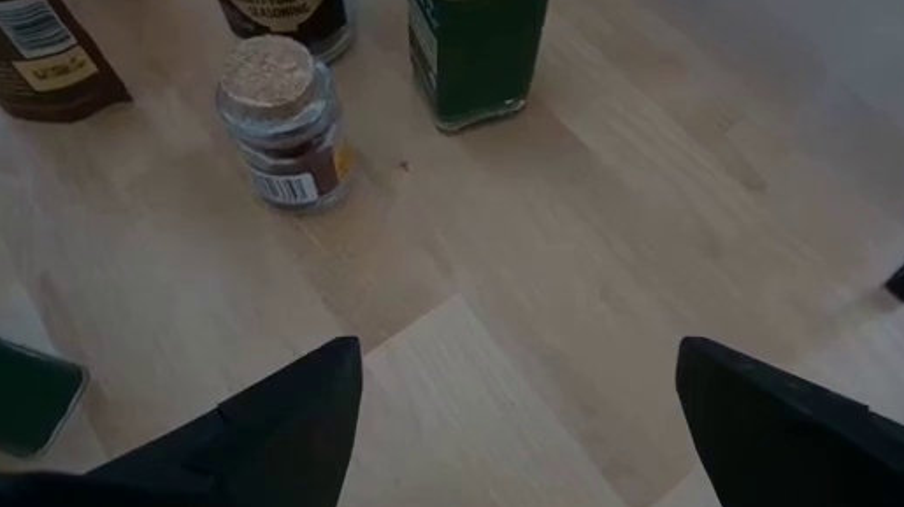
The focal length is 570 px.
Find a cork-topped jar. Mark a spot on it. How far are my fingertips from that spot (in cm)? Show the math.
Where the fingertips would meet: pixel (525, 358), depth ~ 10.9 cm
Cork-topped jar: pixel (276, 90), depth ~ 18.3 cm
Ahead = object depth - fingertip depth = 18.3 - 10.9 = 7.4 cm
Right of the fingertips ~ -7.3 cm
Down from the fingertips ~ -7.3 cm
Distance = sqrt(ahead**2 + right**2 + down**2) = sqrt(7.4**2 + (-7.3)**2 + (-7.3)**2) = 12.7 cm
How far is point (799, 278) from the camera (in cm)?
23.0
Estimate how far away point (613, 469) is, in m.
0.196
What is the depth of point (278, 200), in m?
0.223
